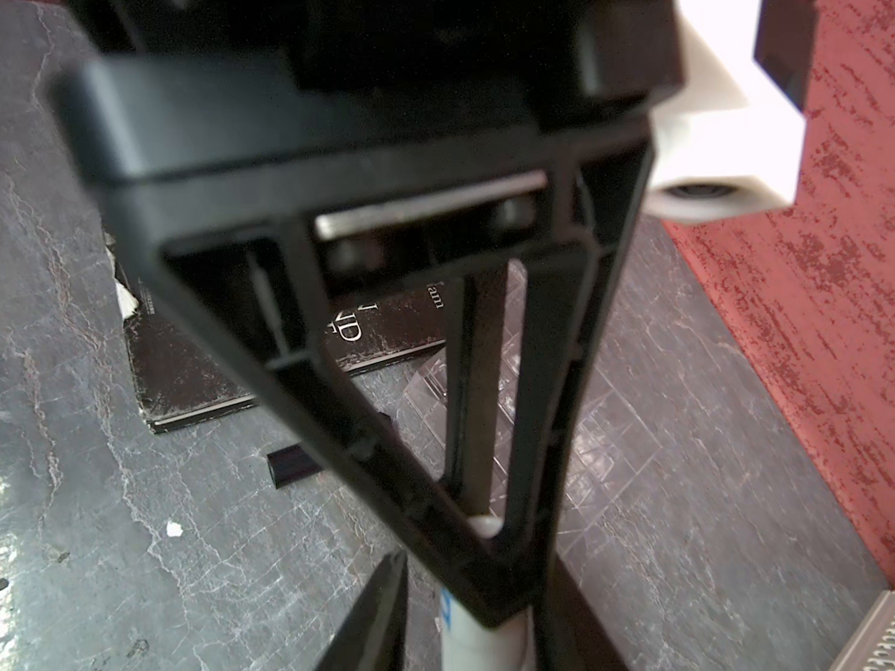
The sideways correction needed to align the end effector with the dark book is 6 inches left.
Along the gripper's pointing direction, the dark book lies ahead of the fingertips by 5 inches.
